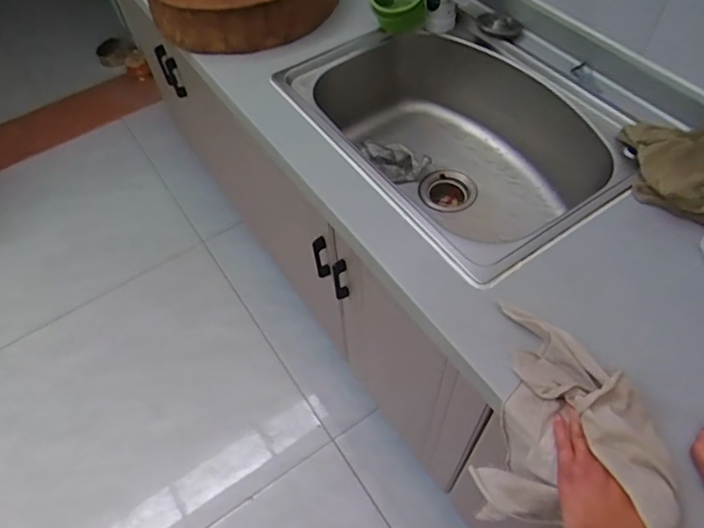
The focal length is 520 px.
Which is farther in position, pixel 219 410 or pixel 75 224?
pixel 75 224

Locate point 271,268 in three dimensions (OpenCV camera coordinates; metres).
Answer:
(-0.240, 0.012, 1.537)

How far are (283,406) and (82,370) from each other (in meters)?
0.591

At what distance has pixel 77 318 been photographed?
1.566 meters

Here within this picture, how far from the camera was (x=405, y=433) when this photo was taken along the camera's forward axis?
1139 mm

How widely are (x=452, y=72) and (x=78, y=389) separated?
1280mm

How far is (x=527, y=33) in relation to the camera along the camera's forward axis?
96.2cm

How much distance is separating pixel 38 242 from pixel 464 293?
1.611 metres

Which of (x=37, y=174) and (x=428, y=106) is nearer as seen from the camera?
(x=428, y=106)

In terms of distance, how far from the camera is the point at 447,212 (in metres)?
0.957

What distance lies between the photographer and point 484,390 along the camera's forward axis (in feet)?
1.999

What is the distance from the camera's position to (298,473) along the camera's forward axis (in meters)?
1.267

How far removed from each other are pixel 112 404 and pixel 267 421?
44.1 cm

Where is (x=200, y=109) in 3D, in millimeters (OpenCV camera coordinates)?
(-398, -403, 1359)

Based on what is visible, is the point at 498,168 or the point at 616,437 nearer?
the point at 616,437

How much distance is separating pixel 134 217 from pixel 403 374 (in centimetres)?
119.8

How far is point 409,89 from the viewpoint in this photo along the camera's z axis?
3.817 ft

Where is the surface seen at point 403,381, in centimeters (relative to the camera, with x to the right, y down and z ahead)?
(10.3, 23.4, 103.8)

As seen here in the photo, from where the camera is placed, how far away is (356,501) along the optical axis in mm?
1229

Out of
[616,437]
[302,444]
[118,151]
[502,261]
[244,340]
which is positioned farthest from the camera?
[118,151]

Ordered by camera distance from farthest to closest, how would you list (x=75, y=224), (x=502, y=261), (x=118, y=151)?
1. (x=118, y=151)
2. (x=75, y=224)
3. (x=502, y=261)

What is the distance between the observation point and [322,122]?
2.775 ft

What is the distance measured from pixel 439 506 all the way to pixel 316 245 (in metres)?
0.699
